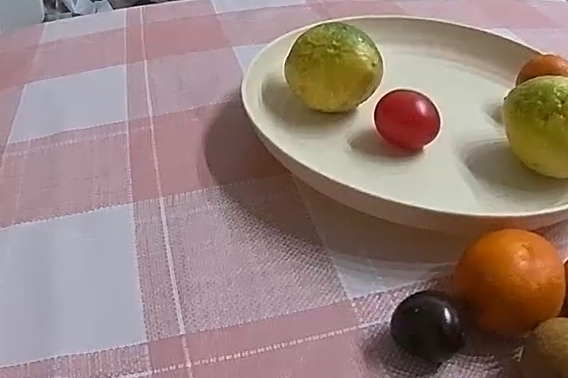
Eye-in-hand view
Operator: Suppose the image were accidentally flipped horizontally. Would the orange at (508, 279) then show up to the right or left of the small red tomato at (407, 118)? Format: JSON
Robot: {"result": "left"}
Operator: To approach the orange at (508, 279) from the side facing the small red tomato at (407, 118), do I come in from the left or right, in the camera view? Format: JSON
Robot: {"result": "left"}
